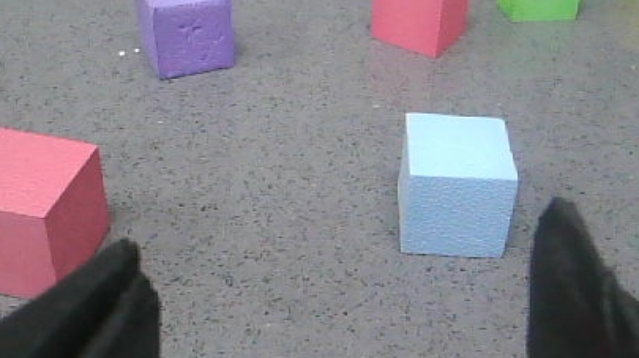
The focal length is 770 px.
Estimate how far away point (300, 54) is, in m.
0.629
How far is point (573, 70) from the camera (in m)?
0.633
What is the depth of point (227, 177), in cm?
49.5
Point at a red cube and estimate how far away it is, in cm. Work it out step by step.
Pixel: (18, 208)
Edges: (3, 292), (31, 132)
Apparent size = √((31 − 3)² + (292 − 132)²) = 162 px
Real size ≈ 8.3 cm
Depth = focal length × real size ÷ apparent size = 770 × 8.3 ÷ 162 = 39.5 cm
